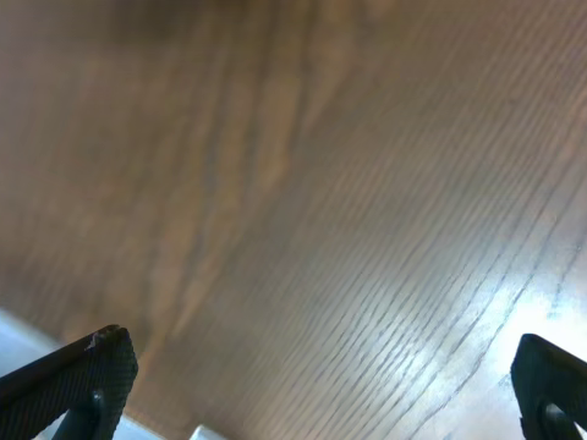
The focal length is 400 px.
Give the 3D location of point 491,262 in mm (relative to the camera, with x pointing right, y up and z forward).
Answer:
(109, -23, 212)

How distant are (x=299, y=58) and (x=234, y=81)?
37 mm

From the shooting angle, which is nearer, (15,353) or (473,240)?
(473,240)

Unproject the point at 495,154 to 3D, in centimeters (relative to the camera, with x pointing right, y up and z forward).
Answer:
(10.5, 3.4, 19.9)

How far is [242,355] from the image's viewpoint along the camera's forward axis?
254mm

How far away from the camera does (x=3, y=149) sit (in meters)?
0.248

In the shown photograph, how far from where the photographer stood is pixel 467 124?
0.649ft

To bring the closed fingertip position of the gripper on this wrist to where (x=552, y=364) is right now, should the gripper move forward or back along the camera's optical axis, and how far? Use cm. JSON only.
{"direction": "back", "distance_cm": 1.8}

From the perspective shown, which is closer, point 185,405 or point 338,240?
point 338,240

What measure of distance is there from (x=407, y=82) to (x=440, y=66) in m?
0.018

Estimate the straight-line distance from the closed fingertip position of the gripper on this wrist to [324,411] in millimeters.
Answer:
182

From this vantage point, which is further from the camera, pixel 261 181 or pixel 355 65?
pixel 261 181

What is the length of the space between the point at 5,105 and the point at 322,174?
0.625ft

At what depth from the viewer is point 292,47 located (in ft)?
0.670

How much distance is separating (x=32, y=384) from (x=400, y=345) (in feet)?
0.666

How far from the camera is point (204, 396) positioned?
0.267 m

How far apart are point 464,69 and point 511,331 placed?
148 mm

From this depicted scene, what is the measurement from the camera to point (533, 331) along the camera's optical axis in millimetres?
217

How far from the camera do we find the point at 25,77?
0.770 feet

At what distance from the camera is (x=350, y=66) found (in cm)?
20.1

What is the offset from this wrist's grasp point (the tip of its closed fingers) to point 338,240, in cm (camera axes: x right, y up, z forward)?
(2.0, 2.3, 13.0)

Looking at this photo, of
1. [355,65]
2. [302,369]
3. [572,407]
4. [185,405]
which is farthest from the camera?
[185,405]

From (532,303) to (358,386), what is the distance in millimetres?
114

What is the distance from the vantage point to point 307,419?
25.7 centimetres

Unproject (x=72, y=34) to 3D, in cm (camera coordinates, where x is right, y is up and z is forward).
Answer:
(-12.1, 10.2, 22.4)

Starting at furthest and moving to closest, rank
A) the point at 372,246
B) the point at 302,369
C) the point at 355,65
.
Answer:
the point at 302,369, the point at 372,246, the point at 355,65

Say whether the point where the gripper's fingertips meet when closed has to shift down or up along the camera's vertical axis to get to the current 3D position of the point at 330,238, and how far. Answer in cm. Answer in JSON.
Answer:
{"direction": "up", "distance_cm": 2.4}
